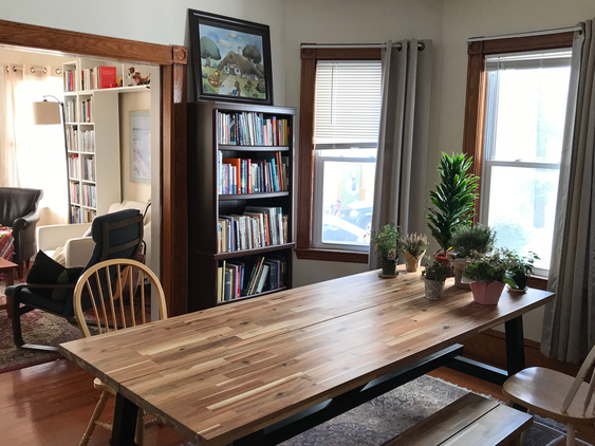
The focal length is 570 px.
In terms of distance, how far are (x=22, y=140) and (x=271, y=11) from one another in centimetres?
439

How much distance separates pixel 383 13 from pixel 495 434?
320cm

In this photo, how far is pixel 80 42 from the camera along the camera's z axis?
3.24 meters

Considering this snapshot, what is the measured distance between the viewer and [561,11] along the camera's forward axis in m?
3.59

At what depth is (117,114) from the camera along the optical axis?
6086mm

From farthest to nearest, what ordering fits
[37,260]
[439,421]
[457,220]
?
[37,260], [457,220], [439,421]

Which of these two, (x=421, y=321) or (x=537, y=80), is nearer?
(x=421, y=321)

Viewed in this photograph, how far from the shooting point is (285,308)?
98.4 inches

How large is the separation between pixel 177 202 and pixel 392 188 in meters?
1.58

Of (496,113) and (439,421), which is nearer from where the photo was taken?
(439,421)

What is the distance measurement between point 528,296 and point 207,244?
2030mm

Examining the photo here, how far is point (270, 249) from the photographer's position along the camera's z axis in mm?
4122

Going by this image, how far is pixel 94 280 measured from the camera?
13.4ft

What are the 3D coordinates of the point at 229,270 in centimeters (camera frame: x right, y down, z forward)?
(-47, 33, 396)

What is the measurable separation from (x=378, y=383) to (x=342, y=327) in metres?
0.65

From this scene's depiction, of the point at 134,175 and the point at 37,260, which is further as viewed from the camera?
the point at 134,175

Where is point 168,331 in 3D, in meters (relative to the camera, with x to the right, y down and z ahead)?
(-0.49, 0.41, 2.16)

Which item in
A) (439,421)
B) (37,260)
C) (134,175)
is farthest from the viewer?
(134,175)

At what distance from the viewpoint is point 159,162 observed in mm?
3901

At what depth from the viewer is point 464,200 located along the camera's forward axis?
3309 millimetres

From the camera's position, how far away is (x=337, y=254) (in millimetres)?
4508

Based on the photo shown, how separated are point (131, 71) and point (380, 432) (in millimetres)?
4141

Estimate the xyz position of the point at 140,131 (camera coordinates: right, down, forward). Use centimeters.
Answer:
(-159, -93, 576)
